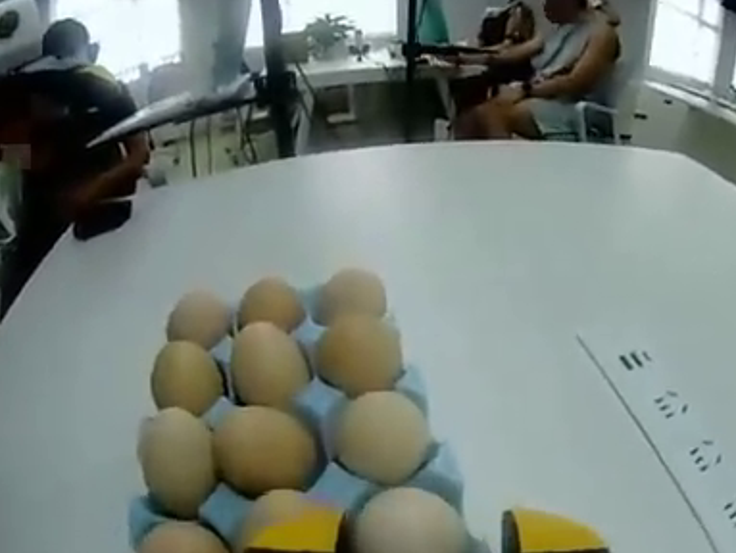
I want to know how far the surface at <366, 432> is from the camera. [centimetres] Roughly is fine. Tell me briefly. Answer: The camera sees the surface at <366, 432> at a depth of 15 cm.
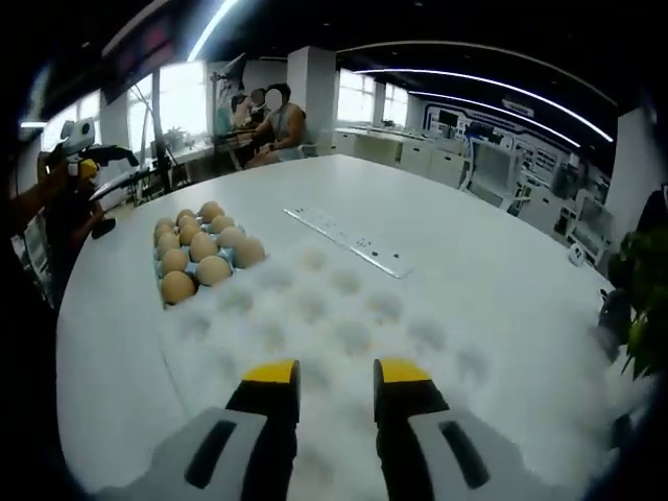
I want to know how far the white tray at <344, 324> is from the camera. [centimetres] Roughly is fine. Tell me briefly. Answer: The camera sees the white tray at <344, 324> at a depth of 20 cm.
